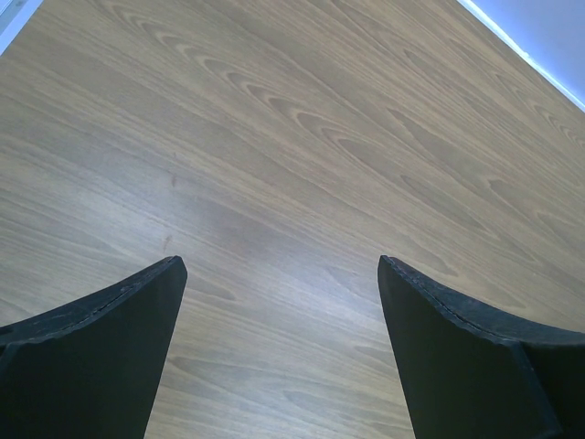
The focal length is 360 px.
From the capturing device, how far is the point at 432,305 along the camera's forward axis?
0.309 feet

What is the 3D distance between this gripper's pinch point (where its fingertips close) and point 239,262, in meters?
0.218

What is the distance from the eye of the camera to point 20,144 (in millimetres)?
300

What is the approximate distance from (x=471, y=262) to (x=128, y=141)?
438 millimetres

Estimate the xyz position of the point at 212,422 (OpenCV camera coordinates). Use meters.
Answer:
(-0.077, 0.186, 0.333)

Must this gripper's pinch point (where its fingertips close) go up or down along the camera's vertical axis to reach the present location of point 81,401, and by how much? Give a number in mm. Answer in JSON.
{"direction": "down", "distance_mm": 24}

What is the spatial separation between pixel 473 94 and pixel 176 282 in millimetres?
530

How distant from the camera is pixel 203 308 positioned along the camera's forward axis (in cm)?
34.2

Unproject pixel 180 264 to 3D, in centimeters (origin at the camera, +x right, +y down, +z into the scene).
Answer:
(-4.8, 1.7, 15.1)

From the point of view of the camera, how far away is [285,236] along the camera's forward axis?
38.2 centimetres

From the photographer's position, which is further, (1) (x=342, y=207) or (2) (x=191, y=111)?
(1) (x=342, y=207)

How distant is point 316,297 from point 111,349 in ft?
1.007

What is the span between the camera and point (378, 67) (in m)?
0.457

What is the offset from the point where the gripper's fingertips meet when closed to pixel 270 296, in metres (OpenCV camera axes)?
(-0.020, 0.058, 0.218)

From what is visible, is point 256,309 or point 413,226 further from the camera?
point 413,226

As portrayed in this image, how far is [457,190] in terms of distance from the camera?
484 millimetres

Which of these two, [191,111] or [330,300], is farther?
[330,300]

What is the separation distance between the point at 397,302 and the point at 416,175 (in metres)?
0.365

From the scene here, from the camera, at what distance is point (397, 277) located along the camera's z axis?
127 millimetres

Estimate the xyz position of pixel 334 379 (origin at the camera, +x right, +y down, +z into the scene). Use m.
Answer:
(0.042, 0.166, 0.384)

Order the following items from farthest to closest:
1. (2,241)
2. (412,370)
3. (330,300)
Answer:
(330,300) > (2,241) > (412,370)

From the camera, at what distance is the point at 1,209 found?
0.290 meters

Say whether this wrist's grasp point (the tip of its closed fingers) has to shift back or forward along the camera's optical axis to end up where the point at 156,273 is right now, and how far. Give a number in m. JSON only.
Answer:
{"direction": "back", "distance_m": 0.026}

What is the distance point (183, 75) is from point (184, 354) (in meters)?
0.273

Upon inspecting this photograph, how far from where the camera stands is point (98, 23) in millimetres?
335

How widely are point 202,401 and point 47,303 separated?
0.524ft

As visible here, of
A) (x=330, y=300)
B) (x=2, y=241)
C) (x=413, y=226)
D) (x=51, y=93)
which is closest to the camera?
(x=2, y=241)
